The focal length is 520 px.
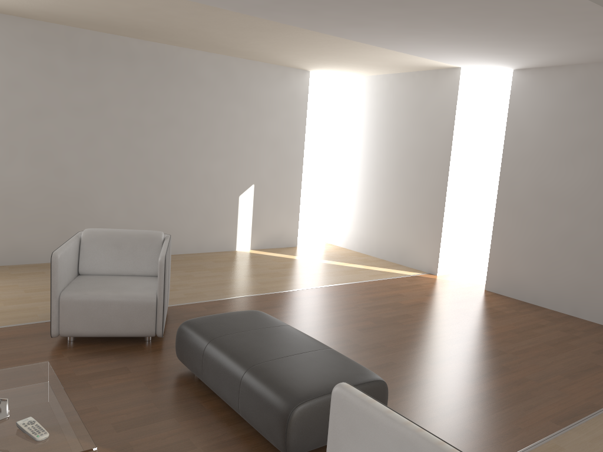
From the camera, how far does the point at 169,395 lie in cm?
306

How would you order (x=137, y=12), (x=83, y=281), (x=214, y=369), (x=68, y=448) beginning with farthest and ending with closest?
(x=137, y=12)
(x=83, y=281)
(x=214, y=369)
(x=68, y=448)

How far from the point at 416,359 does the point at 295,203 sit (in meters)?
4.23

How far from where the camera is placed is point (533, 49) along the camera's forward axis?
15.4 feet

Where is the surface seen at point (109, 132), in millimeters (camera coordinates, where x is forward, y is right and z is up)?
(6035, -2215, 1085)

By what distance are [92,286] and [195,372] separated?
1.16 meters

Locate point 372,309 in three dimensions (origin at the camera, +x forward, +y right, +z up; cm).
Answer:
(502, 68, -81)

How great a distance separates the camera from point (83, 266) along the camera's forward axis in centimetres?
412

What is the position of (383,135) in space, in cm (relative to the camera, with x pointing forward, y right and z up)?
(737, 116, 128)

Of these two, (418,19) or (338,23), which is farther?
(338,23)

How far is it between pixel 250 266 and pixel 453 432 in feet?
12.7

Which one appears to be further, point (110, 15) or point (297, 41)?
point (297, 41)

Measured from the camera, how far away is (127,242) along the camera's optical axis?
4.22 metres

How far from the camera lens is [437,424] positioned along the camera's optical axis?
2956 mm

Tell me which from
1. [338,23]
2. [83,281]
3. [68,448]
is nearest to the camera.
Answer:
[68,448]

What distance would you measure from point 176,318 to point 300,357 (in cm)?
182

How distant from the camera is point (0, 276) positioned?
521 cm

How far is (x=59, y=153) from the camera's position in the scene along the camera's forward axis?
576 centimetres

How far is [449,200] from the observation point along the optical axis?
6.58 meters

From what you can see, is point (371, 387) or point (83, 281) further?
point (83, 281)

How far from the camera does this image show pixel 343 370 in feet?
9.03

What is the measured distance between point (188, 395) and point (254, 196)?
449 centimetres

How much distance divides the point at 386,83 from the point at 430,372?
15.6ft
